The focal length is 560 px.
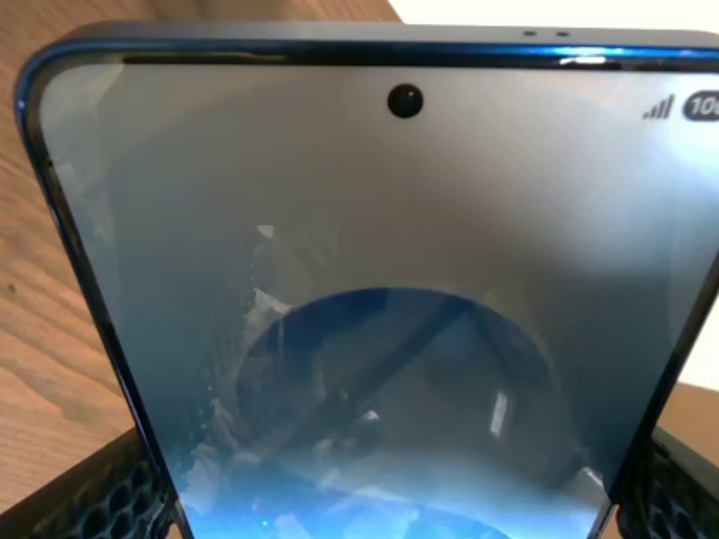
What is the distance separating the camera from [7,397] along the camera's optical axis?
0.285 m

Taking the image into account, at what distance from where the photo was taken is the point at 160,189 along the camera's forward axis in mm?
64

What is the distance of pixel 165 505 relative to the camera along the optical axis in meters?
0.097

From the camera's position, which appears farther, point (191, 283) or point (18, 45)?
point (18, 45)

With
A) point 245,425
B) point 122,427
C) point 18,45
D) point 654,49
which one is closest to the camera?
point 654,49

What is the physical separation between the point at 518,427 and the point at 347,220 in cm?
4.0

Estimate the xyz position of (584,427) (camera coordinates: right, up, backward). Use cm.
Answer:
(3.2, -2.3, -7.9)

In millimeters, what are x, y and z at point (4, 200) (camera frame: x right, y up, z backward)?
(-167, 33, -271)

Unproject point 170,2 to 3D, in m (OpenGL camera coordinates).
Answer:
(-0.103, 0.147, -0.310)

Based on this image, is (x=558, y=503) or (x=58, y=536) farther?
(x=558, y=503)

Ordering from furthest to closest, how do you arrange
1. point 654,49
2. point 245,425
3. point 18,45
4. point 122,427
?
1. point 122,427
2. point 18,45
3. point 245,425
4. point 654,49

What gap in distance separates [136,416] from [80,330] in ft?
0.822

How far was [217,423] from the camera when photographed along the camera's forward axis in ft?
0.272

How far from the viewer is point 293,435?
83mm

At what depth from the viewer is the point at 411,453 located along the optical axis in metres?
0.084

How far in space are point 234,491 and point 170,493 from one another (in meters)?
0.011

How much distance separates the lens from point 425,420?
0.080 metres

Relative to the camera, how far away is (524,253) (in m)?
0.065

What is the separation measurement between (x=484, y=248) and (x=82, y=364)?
0.298 meters

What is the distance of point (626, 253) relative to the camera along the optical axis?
2.51 inches

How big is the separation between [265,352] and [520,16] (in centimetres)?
38.4

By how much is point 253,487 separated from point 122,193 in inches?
2.02

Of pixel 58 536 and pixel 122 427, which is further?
pixel 122 427
